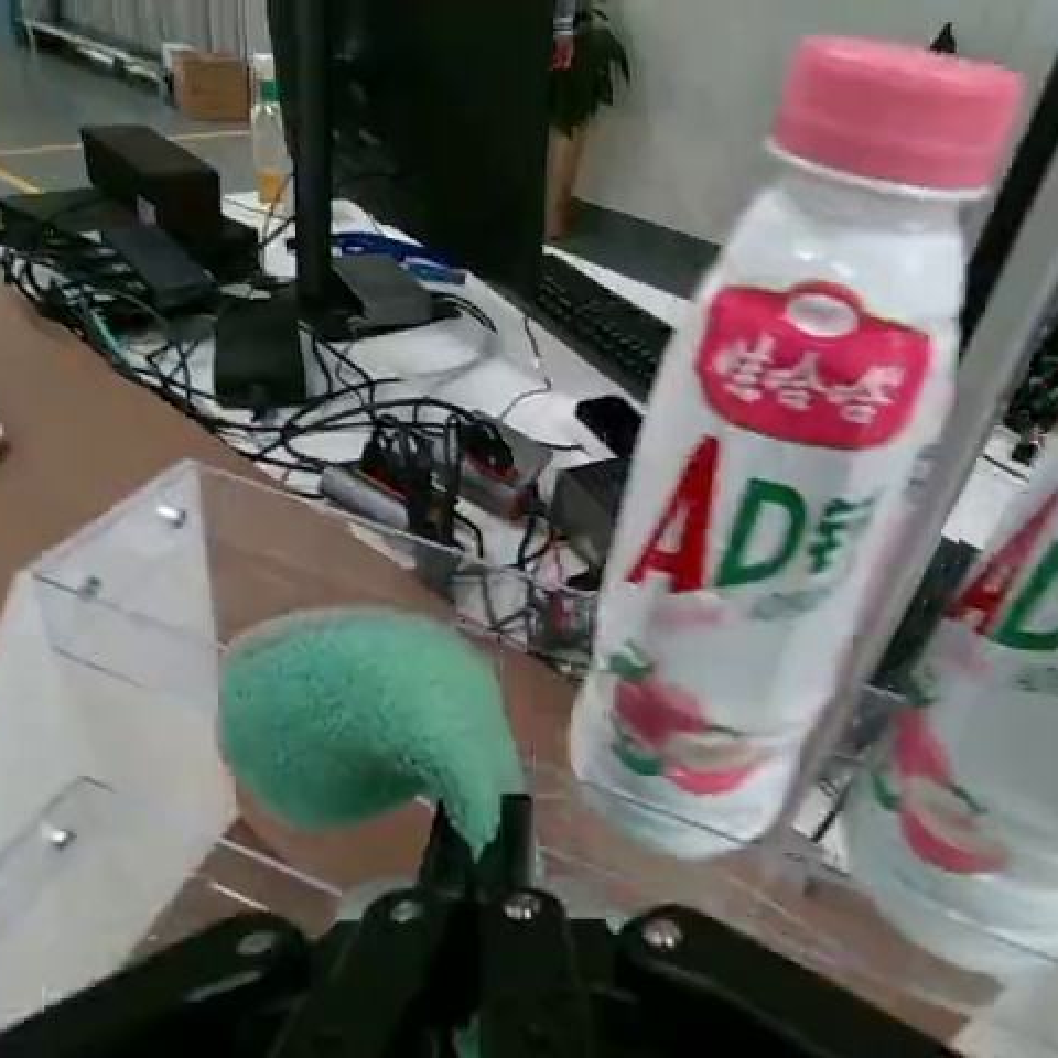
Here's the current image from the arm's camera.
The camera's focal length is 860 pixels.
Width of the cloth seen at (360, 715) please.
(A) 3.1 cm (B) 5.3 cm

(B)

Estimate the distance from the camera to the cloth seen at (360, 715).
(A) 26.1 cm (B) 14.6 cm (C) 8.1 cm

(B)

